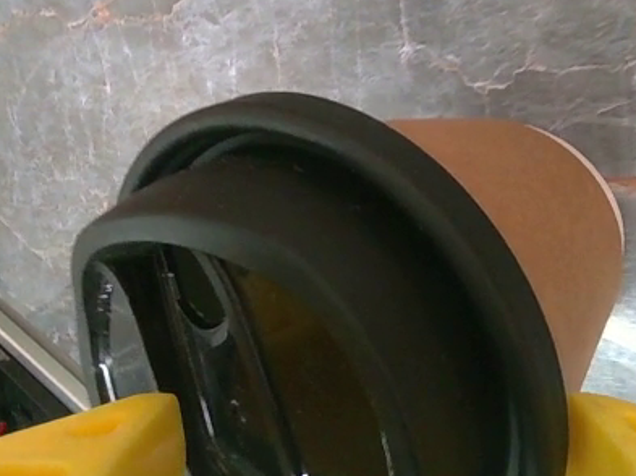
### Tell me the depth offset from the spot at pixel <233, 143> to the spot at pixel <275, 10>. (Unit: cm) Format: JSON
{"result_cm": 10.9}

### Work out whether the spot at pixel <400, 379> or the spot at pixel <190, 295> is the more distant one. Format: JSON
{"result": "spot at pixel <190, 295>"}

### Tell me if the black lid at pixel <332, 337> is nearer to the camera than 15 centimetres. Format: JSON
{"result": true}

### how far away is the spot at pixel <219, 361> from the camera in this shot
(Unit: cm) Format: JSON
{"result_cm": 9.6}

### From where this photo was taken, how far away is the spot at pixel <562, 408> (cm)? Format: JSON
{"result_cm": 7.7}

